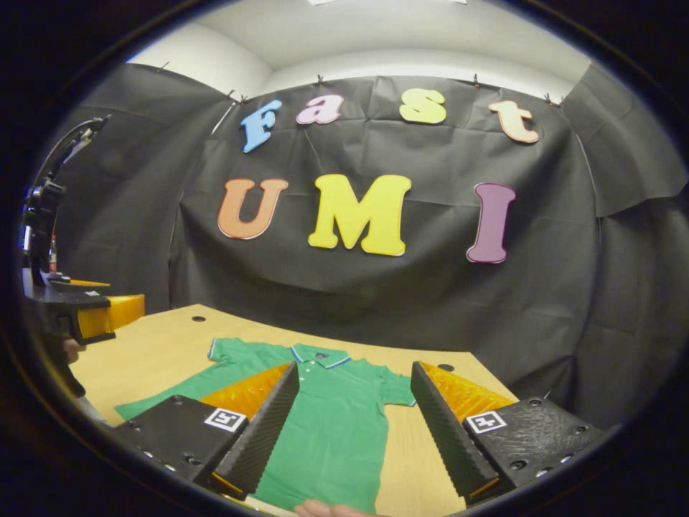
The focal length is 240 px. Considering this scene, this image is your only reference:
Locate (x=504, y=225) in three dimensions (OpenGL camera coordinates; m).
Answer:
(0.528, 0.129, -0.621)

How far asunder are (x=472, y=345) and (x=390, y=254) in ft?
1.569

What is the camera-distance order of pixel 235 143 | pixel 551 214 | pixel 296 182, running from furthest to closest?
pixel 235 143, pixel 296 182, pixel 551 214

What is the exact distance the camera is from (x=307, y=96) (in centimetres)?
92.1

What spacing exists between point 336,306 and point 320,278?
0.422ft

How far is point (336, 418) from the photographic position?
1.108 ft

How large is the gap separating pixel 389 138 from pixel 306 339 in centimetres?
89.2

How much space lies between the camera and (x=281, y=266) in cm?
83.7

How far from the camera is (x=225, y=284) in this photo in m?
0.900

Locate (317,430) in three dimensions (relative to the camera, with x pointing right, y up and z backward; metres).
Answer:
(-0.055, -0.344, -0.296)

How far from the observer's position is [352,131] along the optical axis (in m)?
0.818

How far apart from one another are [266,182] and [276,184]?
6.0cm

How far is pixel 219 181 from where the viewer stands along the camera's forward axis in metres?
0.966

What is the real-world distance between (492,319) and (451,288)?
20.4 centimetres

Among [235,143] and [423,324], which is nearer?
[423,324]

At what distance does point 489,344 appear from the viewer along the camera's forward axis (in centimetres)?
63.2

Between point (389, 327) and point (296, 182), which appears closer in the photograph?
point (389, 327)

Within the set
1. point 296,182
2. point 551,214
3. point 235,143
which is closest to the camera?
point 551,214

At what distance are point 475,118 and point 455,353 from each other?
105.3 cm

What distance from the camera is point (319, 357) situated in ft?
1.920

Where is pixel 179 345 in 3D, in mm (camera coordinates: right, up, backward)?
(-475, -271, -478)

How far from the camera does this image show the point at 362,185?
0.788 metres
